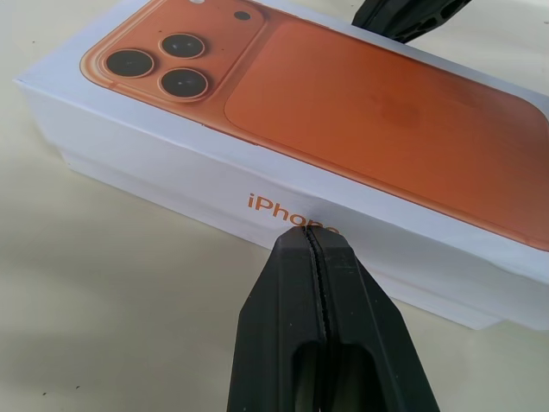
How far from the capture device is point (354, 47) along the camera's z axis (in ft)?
0.436

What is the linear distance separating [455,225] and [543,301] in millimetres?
34

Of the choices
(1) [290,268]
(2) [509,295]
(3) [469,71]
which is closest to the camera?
(1) [290,268]

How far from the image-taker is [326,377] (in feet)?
0.200

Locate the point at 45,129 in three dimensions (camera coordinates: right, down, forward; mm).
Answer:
(-76, -25, 111)

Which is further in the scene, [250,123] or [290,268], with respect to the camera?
[250,123]

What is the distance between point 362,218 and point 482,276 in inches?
1.52

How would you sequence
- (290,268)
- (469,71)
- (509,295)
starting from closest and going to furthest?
1. (290,268)
2. (509,295)
3. (469,71)

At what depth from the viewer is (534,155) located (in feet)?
0.372

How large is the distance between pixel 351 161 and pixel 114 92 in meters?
0.072

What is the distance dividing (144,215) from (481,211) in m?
0.109

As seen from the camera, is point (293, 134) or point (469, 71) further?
point (469, 71)

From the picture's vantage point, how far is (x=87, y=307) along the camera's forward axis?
0.339ft

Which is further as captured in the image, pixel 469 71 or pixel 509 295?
pixel 469 71

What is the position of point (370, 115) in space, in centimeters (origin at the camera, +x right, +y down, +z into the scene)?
(3.1, -2.9, 10.9)

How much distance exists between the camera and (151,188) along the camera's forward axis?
11.6 centimetres

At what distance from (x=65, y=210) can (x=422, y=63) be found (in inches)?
5.77

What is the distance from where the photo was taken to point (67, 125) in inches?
4.11

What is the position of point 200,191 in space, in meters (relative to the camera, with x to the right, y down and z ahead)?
(-0.023, -0.005, 0.107)

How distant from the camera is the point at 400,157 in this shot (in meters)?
0.100

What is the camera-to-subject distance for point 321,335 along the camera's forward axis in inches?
2.29

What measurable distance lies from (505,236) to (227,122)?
0.083 m

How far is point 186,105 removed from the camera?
3.93 inches
